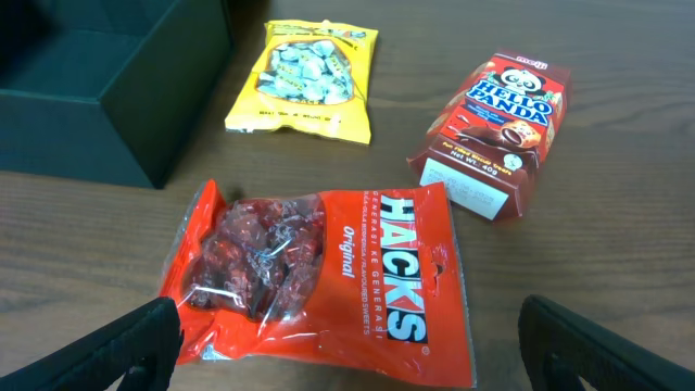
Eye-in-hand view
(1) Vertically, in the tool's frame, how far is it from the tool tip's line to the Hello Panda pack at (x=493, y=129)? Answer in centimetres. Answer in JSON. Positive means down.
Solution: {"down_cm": -1.3}
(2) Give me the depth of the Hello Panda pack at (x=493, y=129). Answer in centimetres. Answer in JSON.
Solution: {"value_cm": 23.3}
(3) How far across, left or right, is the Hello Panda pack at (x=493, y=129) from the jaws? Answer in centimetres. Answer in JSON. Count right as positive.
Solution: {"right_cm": 9.8}
